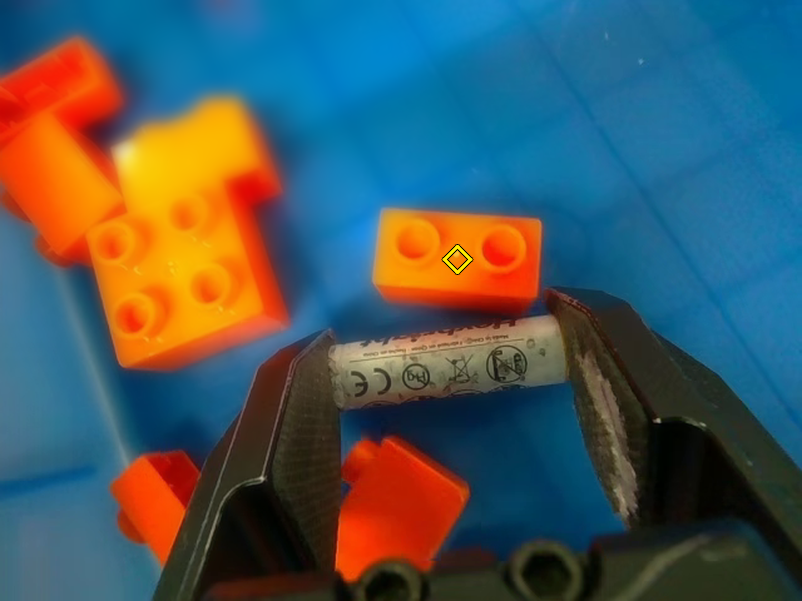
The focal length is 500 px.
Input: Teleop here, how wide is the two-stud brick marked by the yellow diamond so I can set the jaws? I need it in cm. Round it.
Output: Probably around 2 centimeters.
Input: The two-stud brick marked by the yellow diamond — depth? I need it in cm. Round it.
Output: Somewhere near 10 centimeters.
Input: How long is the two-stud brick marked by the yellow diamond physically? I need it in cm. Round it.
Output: Around 3 centimeters, longest side.
